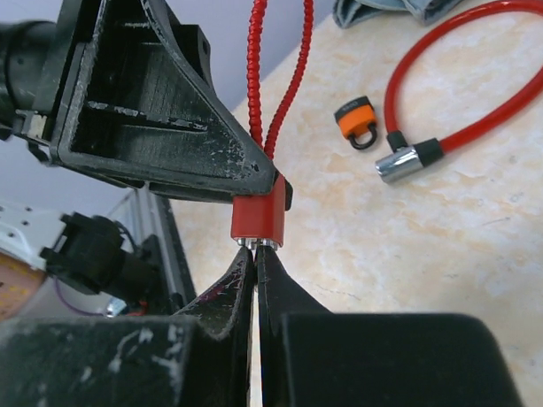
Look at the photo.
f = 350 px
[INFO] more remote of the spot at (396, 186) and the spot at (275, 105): spot at (275, 105)
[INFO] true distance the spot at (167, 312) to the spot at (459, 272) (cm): 34.9
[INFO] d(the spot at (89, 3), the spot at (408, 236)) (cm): 28.4
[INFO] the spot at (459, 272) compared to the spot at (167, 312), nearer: spot at (459, 272)
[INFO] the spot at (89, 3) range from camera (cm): 14.7
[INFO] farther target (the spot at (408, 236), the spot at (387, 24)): spot at (387, 24)
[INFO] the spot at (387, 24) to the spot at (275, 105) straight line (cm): 20.7
